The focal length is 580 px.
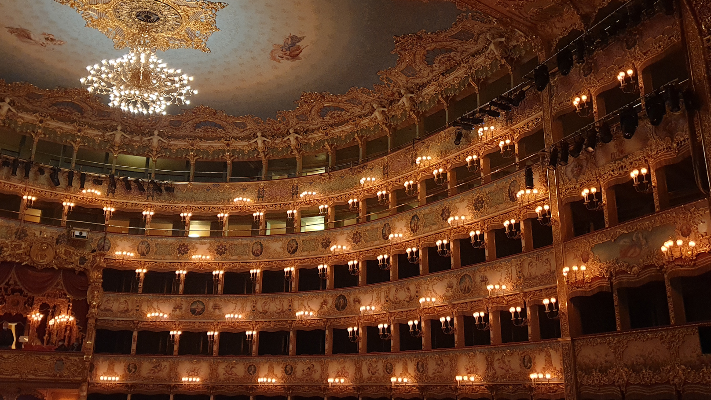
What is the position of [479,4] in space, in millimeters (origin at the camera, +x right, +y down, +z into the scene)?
(3470, -5464, 16167)

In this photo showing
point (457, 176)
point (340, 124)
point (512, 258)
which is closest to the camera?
point (512, 258)

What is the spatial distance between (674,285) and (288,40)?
13.6 metres

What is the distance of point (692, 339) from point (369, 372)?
11.8 metres

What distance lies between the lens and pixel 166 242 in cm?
2648

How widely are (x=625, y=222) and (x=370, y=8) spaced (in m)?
9.49

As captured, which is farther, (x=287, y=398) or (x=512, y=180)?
(x=287, y=398)

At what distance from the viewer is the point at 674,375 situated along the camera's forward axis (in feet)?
40.5

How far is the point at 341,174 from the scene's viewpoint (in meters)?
25.7

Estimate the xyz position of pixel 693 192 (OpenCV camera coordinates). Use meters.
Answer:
(9.38, -0.23, 16.39)

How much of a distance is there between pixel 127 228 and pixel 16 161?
5.56 meters

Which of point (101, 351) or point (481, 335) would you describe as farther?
point (101, 351)

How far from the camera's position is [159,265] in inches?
1032

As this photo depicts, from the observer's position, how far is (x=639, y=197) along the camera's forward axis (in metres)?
17.3

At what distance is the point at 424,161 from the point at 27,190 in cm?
1715

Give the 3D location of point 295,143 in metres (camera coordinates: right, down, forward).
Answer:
(-2.82, -2.67, 27.32)

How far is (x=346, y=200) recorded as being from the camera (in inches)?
995

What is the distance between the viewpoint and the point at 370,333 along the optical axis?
23027 mm

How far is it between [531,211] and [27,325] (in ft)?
66.2

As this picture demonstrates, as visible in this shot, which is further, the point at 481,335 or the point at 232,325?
the point at 232,325

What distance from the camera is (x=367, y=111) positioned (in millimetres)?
24775

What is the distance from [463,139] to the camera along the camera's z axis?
20.6 m

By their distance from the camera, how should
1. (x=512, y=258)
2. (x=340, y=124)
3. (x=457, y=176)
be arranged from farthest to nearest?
(x=340, y=124) → (x=457, y=176) → (x=512, y=258)
